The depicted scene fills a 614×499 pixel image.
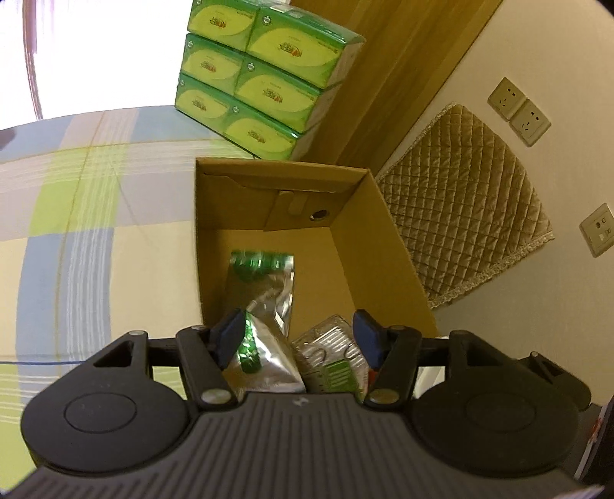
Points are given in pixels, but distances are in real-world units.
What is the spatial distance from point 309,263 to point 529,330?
0.599 m

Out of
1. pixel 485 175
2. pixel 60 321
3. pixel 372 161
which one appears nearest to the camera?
pixel 60 321

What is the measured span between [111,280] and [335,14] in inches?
22.60

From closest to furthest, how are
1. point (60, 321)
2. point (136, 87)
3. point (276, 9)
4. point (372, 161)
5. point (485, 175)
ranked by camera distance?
point (60, 321) → point (276, 9) → point (136, 87) → point (485, 175) → point (372, 161)

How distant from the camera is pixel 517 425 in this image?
0.040 m

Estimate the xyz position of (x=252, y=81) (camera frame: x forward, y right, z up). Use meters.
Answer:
(0.377, -0.075, 0.246)

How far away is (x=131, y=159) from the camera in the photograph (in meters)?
0.385

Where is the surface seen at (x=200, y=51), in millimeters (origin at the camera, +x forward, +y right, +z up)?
(368, -166, 314)

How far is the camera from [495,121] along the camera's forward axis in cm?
55.0

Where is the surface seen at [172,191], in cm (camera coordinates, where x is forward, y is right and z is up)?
(38.5, -18.9, 7.9)

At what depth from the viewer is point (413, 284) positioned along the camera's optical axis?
0.287 m

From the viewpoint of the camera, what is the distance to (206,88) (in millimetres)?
415

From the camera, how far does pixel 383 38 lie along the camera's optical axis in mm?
487

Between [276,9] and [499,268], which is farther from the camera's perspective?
[499,268]

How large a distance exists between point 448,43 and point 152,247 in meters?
0.780

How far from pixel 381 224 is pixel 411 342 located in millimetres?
258

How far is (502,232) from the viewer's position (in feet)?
1.737

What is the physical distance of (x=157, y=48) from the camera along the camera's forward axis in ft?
1.447

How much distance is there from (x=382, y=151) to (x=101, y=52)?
829mm

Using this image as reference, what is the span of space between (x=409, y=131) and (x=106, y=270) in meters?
0.854

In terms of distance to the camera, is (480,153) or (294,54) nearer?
(294,54)

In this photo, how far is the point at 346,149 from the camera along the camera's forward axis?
79.8cm
